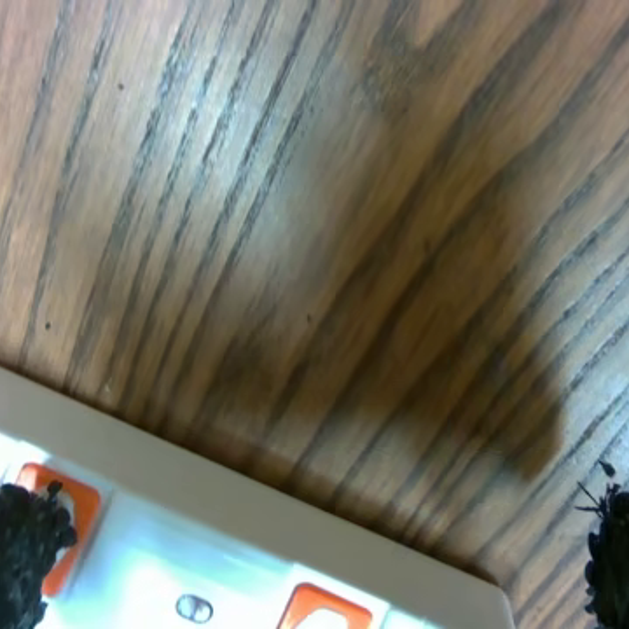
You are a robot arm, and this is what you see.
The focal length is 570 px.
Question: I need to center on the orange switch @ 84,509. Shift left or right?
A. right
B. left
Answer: B

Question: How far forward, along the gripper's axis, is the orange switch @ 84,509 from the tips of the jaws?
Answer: 5 mm

